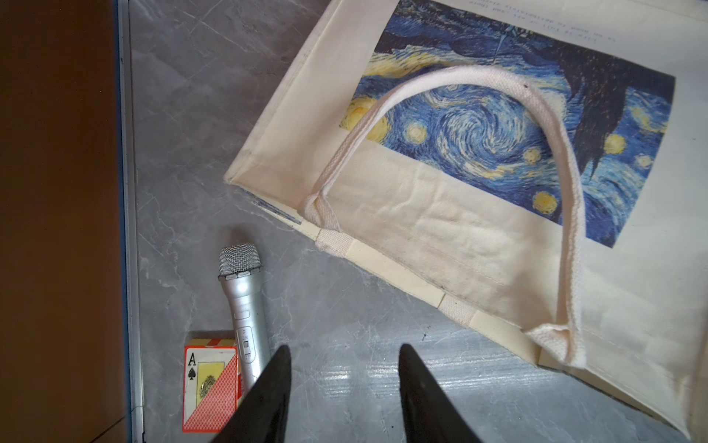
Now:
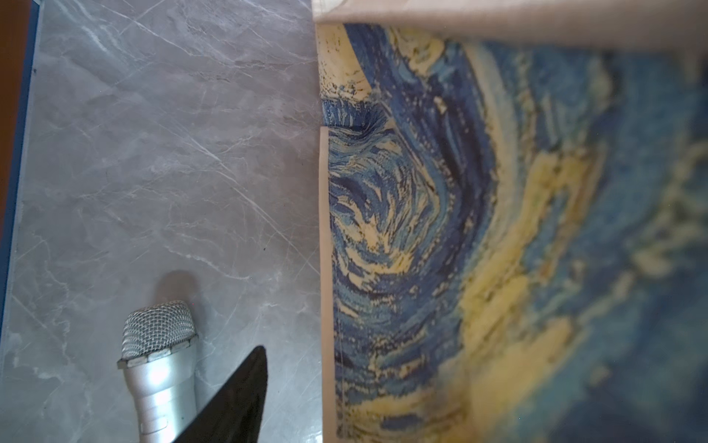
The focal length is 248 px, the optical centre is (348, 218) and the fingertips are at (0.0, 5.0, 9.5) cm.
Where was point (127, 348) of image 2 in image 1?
[224, 269]
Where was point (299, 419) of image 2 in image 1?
[328, 324]
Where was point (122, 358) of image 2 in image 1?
[221, 275]
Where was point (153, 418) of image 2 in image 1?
[241, 311]
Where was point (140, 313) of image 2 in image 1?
[229, 248]
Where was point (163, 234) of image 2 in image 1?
[234, 196]
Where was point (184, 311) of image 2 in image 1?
[254, 250]
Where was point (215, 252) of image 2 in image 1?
[270, 211]
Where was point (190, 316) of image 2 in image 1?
[257, 253]
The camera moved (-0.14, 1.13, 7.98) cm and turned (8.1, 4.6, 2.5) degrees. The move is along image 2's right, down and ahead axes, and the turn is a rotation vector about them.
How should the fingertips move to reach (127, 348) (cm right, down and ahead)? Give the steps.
Match in image 1: (224, 269)
Lens distortion: small
Corrected for the turn = (224, 269) rotated by (-8.1, -4.6, -2.5) degrees = (195, 317)
Disparity in x = 195 - 127 = 68 px
Pixels from centre = 195 - 348 = -153 px
Depth = (focal length * move right - pixels from centre * move ahead) / disparity = (248 * (-0.14) - (-153) * 7.98) / 68 = (-34.72 - (-1220.94)) / 68 = 1186.22 / 68 = 17.4 cm
Right of the camera ~ -15.5 cm
Down from the camera ~ 8.7 cm
Offset = (right, down, depth) - fingertips = (-15.5, 8.7, 17.4) - (0.0, 5.0, 9.5) = (-15.5, 3.7, 7.9) cm
Between the fingers? no
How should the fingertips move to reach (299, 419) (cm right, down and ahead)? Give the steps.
Match in image 1: (328, 324)
Lens distortion: small
Corrected for the turn = (328, 324) rotated by (-8.1, -4.6, -2.5) degrees = (311, 371)
Disparity in y = 371 - 419 = -48 px
Pixels from centre = 371 - 218 = 153 px
Depth = (focal length * move down - pixels from centre * move ahead) / disparity = (248 * 1.13 - 153 * 7.98) / (-48) = (280.24 - 1220.94) / (-48) = -940.7 / (-48) = 19.6 cm
Right of the camera ~ -3.9 cm
Down from the camera ~ 14.9 cm
Offset = (right, down, depth) - fingertips = (-3.9, 14.9, 19.6) - (0.0, 5.0, 9.5) = (-3.9, 9.9, 10.1) cm
Between the fingers? no
